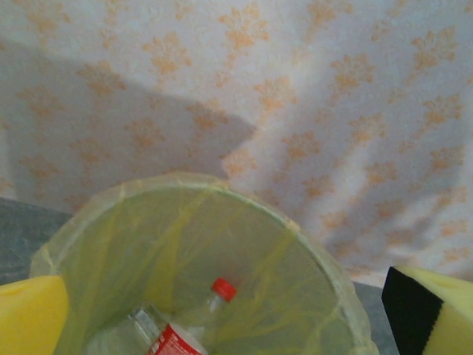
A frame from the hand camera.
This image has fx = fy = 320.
to line up with the gripper, the red label at (170, 347) should go in the frame to the right.
Horizontal side of the fingertips where the red-labelled bottle at (188, 337) appears: left
best vertical move in the frame to get away from the red-labelled bottle at (188, 337): up
